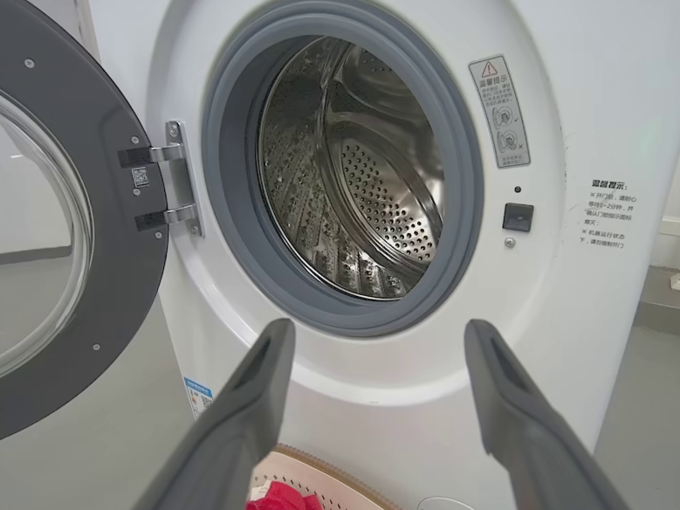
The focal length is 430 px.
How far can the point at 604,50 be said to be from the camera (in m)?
0.263

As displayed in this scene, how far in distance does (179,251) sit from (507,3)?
460mm

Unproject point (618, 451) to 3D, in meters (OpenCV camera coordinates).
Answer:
(0.461, 0.324, 0.650)

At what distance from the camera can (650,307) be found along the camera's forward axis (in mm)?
963

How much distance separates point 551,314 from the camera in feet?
1.072

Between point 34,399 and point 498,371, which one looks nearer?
point 498,371

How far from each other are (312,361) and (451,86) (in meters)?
0.347

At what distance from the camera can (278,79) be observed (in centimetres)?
46.0

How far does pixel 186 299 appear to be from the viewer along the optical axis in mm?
607

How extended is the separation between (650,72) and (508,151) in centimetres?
10.0

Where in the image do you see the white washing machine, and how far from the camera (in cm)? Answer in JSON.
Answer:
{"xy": [594, 52], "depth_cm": 26.6}

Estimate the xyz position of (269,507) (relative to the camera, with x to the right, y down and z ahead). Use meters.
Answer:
(-0.085, 0.300, 0.487)

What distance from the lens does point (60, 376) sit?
18.74 inches

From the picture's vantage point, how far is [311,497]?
51.4 cm

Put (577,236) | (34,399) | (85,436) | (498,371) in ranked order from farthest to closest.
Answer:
1. (85,436)
2. (34,399)
3. (577,236)
4. (498,371)

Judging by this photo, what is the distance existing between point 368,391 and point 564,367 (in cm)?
22.4

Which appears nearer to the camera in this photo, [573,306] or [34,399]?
[573,306]

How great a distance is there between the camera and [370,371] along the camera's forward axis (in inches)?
18.95
